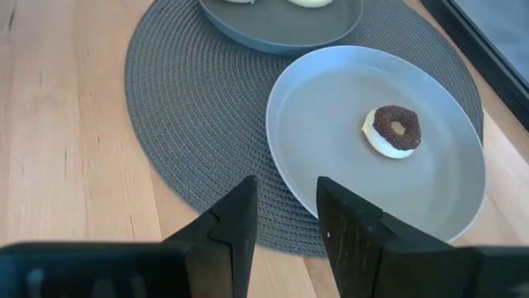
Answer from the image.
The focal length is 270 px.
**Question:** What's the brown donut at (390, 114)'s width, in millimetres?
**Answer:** 41 mm.

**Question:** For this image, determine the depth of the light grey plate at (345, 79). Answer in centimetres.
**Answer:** 27.6 cm.

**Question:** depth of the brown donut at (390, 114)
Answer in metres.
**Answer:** 0.237 m.

